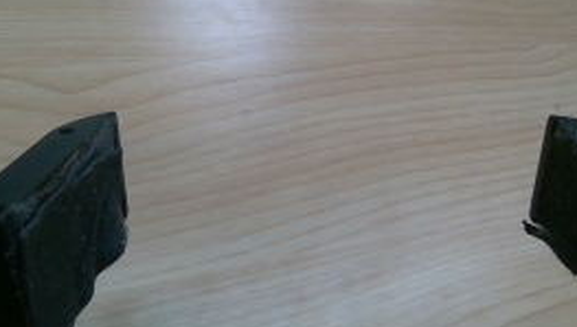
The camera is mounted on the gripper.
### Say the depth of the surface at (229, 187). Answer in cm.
14.7 cm.

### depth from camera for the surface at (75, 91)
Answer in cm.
15.7 cm.

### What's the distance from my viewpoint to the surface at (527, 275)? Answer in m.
0.151 m.

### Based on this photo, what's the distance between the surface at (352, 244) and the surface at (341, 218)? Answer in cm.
0.9 cm.

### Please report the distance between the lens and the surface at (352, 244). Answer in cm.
14.4 cm.

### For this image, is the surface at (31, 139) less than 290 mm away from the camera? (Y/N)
Y.

